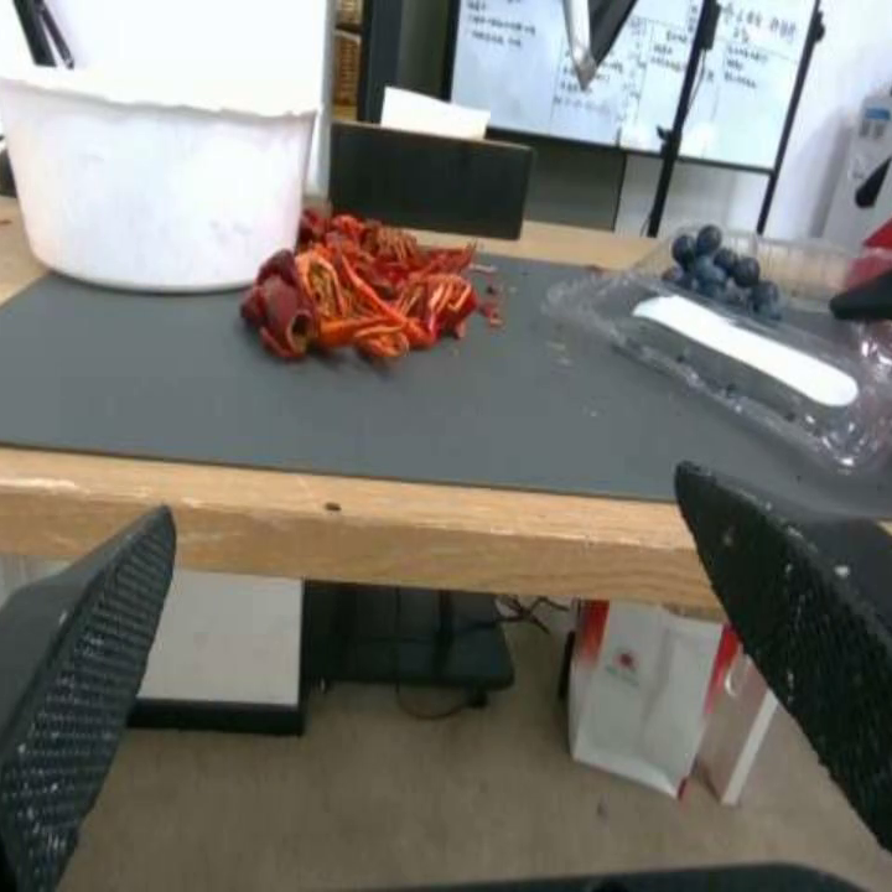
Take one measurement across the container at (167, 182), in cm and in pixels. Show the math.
Physical size ≈ 18.2 cm
Edge pixels: (14, 170), (301, 194)
Size in pixels = √((301 - 14)² + (194 - 170)²) = 288 px
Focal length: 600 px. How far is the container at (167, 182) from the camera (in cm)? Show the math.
Depth = focal length · physical size / size in pixels = 600 · 18.2 / 288 = 37.9 cm
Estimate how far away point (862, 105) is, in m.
2.584
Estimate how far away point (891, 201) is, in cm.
53.4
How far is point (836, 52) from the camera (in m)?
2.504
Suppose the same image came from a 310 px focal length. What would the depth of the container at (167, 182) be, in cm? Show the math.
Depth = focal length · physical size / size in pixels = 310 · 18.2 / 288 = 19.6 cm
